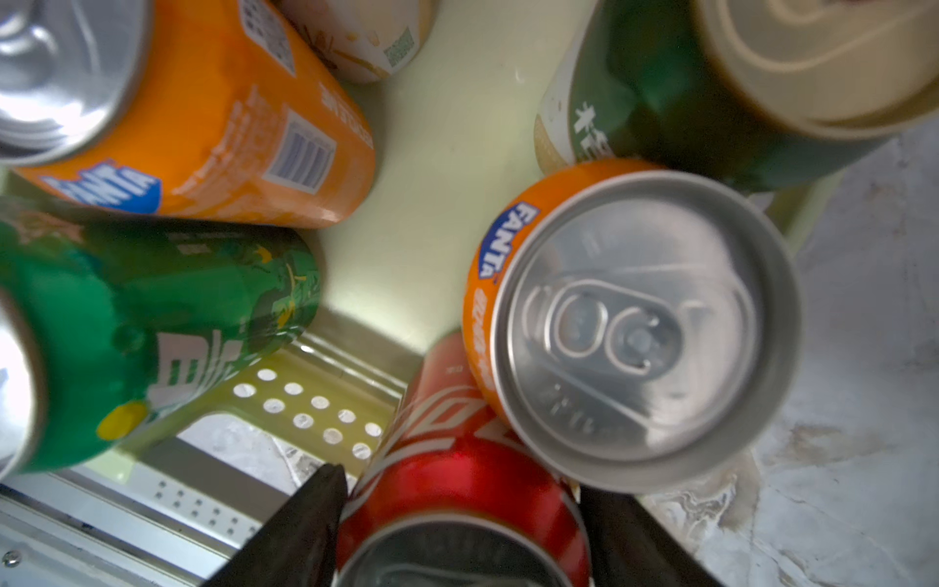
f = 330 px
If the picture loses rows of pixels from its bottom, does the orange can near x=639, y=326 outlast the red can near x=446, y=458?
[A] yes [B] no
Answer: [A] yes
A box must be placed so both the orange can near x=639, y=326 and the red can near x=446, y=458 are to its right in the image. Which one should it sit just beside, the red can near x=446, y=458 or the orange can near x=639, y=326?
[A] the orange can [B] the red can
Answer: [B] the red can
If this photo were rotated 90 degrees counterclockwise, would the red can near x=446, y=458 be below or above the orange can near x=639, y=326?
[A] above [B] below
Answer: [B] below
